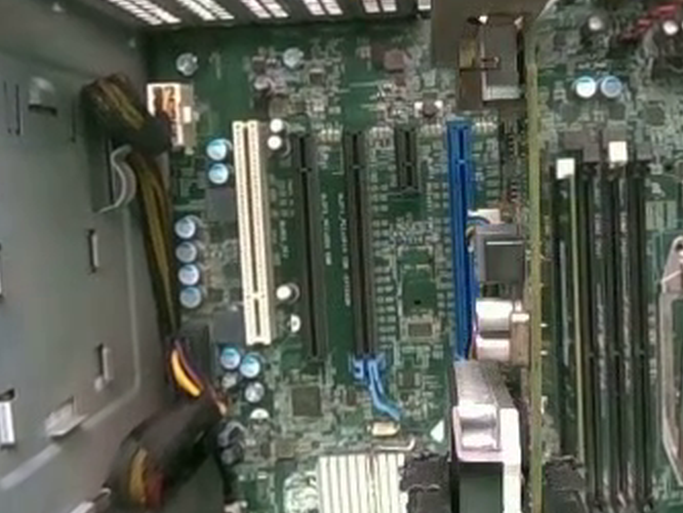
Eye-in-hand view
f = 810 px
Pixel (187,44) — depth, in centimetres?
32.6 cm.

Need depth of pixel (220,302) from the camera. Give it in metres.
0.332 m.

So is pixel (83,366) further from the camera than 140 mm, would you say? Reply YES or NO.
YES.

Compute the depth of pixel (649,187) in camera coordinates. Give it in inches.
12.2 in.

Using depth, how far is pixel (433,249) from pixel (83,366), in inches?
5.3 in.

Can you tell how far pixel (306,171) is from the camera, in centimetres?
31.7 cm.

